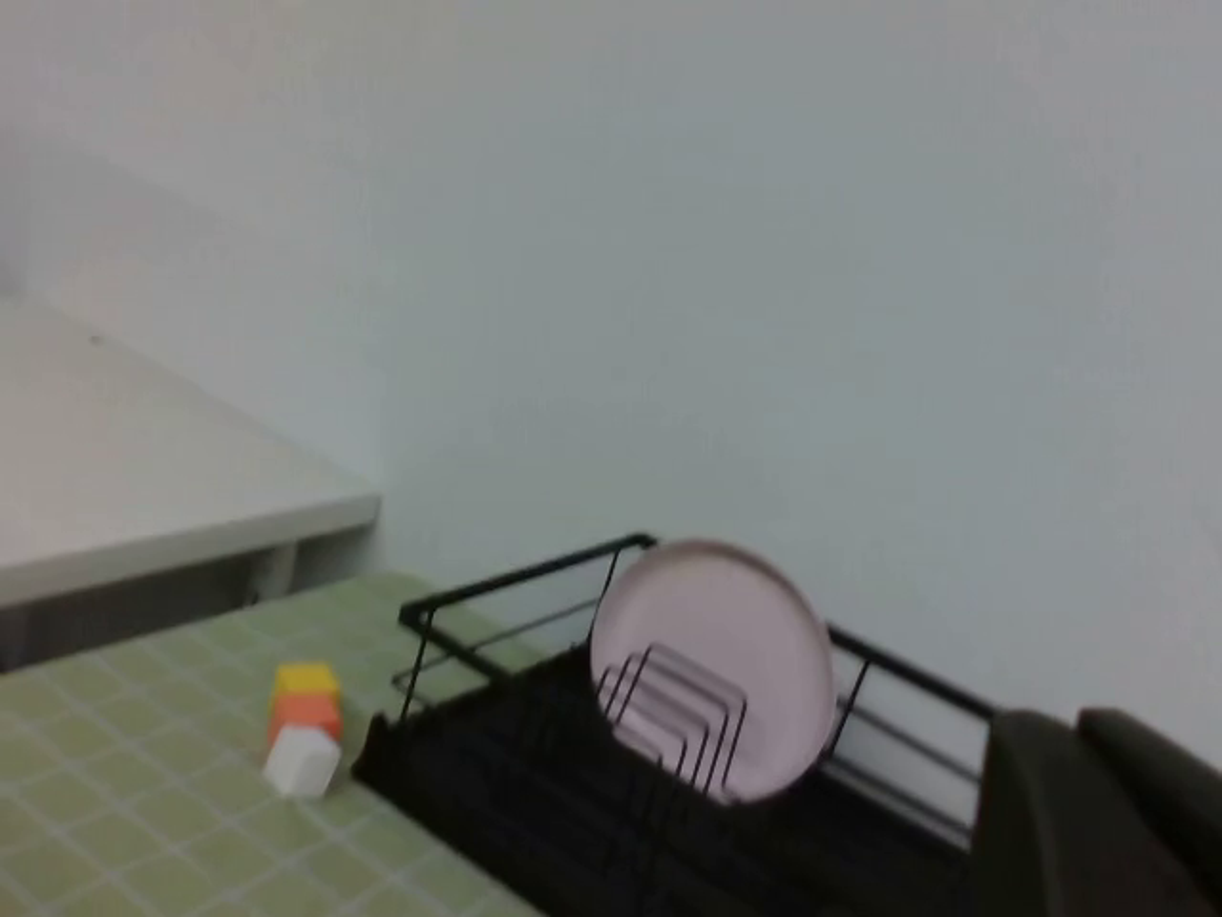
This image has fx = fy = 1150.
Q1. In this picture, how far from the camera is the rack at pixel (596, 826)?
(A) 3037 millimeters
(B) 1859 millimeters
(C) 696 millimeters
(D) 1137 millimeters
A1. (C) 696 millimeters

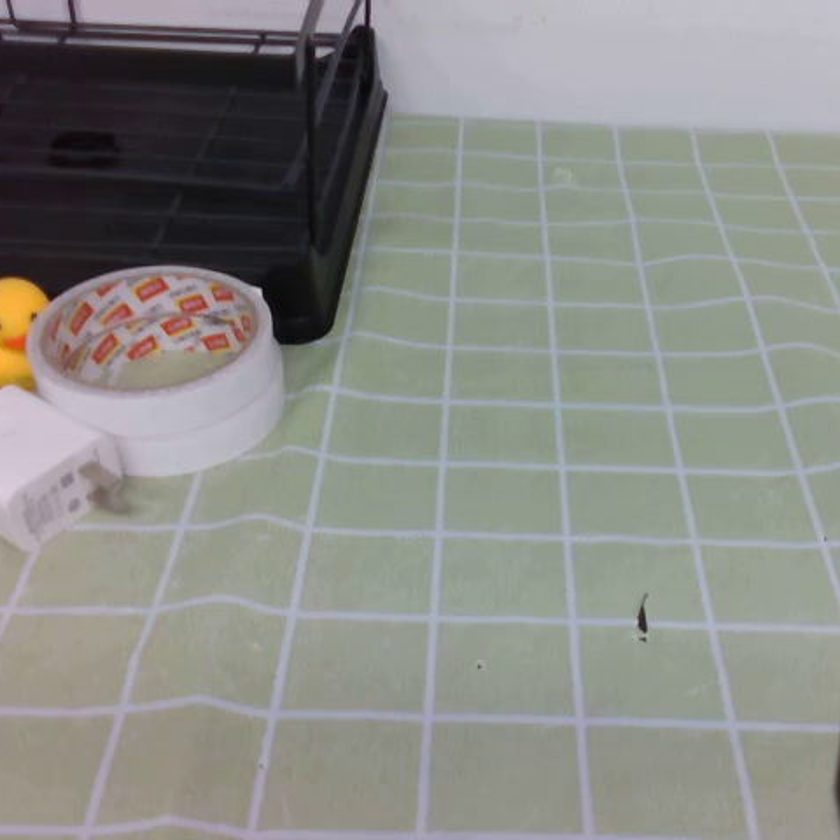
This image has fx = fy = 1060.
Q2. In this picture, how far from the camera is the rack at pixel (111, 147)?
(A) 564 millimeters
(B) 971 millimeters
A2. (A) 564 millimeters

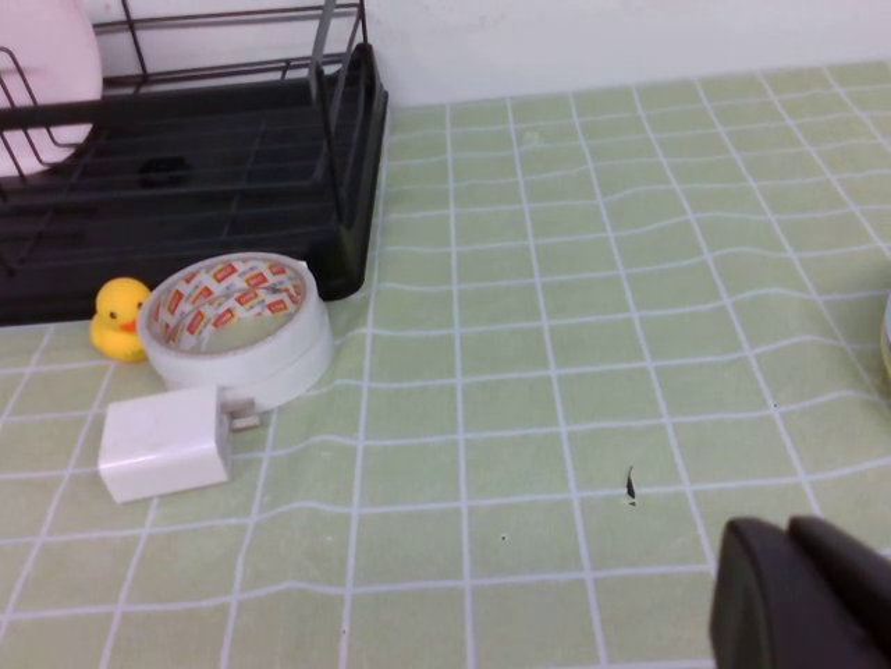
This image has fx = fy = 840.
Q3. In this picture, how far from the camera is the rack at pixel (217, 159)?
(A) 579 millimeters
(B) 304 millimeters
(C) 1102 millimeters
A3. (A) 579 millimeters

